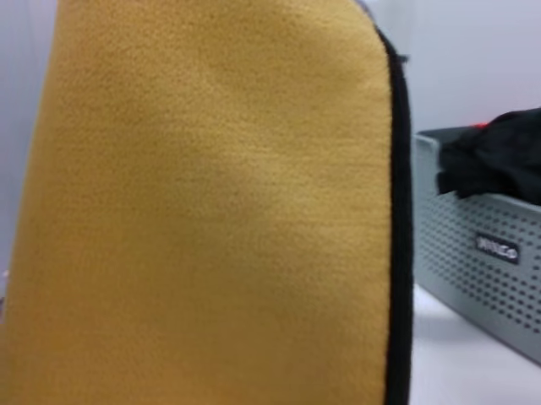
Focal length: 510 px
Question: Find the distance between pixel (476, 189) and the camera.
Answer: 0.529 m, roughly.

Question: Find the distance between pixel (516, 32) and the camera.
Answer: 0.751 m, roughly.

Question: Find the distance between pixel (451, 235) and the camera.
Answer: 0.596 m, roughly.

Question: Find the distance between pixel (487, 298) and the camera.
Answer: 0.562 m, roughly.

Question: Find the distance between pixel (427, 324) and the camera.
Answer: 0.601 m, roughly.

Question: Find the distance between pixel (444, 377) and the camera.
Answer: 0.511 m, roughly.

